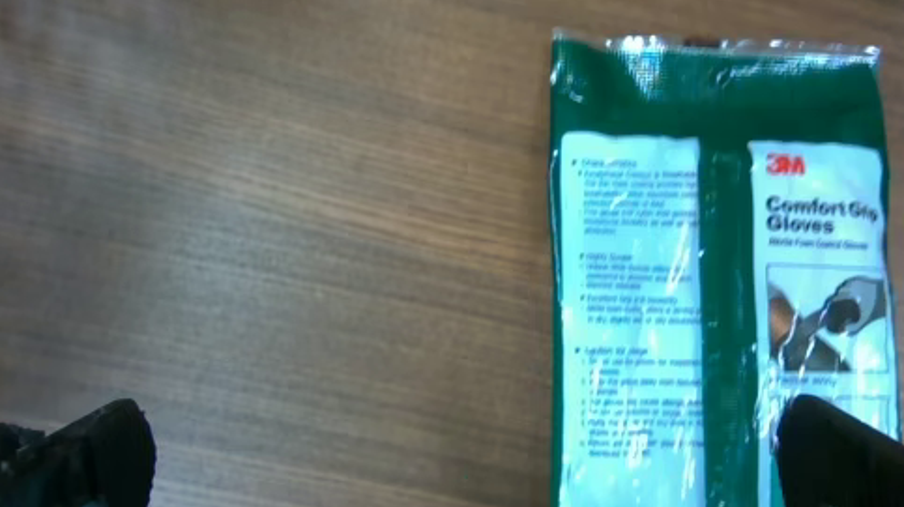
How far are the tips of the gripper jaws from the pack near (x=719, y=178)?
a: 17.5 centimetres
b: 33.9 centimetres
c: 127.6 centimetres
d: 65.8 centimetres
a
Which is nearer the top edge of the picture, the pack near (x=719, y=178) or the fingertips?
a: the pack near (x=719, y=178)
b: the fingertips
a
